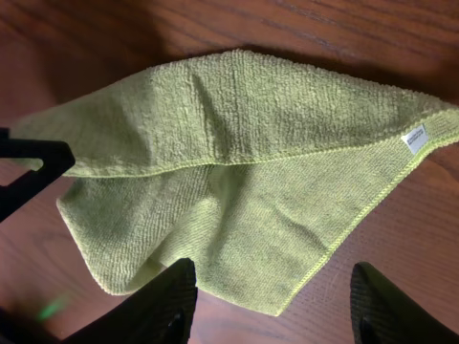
### Suppose a robot drags the white tag at 414,139 a little to the left. Relative to the image, is that toward the centre or away from the centre? Format: JSON
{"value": "toward the centre"}

### Would the white tag at 414,139 get closer to the centre if the camera's view shifted right? Format: JSON
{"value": "yes"}

